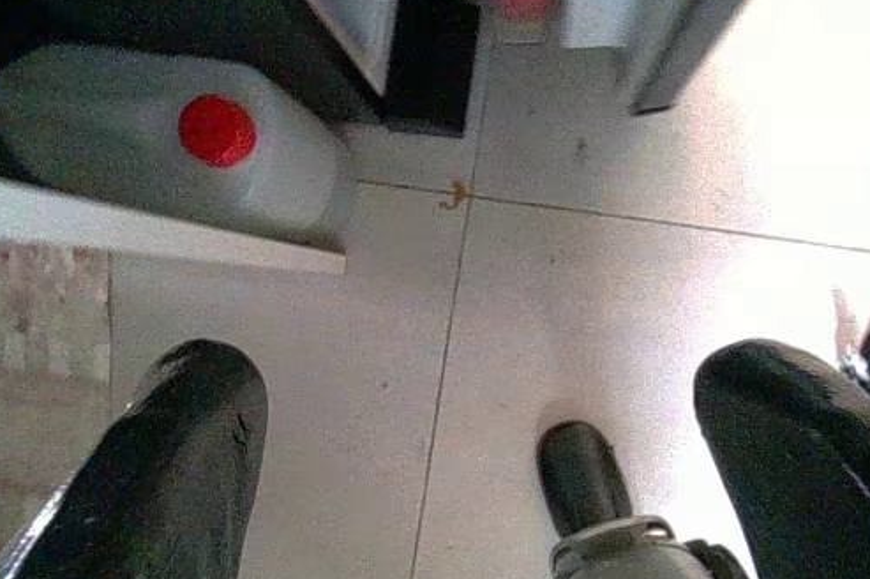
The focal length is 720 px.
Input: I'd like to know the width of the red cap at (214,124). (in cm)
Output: 4.6 cm
